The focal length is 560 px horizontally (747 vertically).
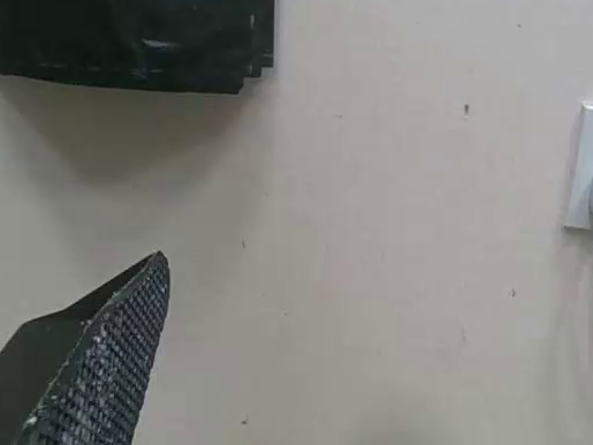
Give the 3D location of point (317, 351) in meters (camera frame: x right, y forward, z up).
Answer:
(0.023, 0.576, -0.100)

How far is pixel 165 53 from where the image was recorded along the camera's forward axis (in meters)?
0.444

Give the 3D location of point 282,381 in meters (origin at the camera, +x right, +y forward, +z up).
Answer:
(-0.013, 0.588, -0.126)

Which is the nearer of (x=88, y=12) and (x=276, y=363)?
(x=88, y=12)

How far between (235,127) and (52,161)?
0.583ft

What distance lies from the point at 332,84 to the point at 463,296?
0.676ft

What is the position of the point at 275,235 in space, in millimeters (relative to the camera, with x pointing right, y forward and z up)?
(-19, 550, -10)

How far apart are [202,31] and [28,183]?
0.229 metres

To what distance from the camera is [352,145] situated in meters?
0.523

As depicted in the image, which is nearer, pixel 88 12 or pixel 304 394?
pixel 88 12

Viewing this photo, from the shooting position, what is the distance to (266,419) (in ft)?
1.975

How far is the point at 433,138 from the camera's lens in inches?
20.29

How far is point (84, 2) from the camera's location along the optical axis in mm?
423

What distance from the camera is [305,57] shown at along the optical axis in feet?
1.666

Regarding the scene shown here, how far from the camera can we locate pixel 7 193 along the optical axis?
1.855 ft

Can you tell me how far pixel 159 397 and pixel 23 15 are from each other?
0.313m

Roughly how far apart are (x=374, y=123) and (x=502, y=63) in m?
0.123

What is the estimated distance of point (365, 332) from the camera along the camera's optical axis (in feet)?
1.858

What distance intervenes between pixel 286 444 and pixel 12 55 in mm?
379

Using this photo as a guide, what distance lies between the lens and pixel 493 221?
52.9 centimetres
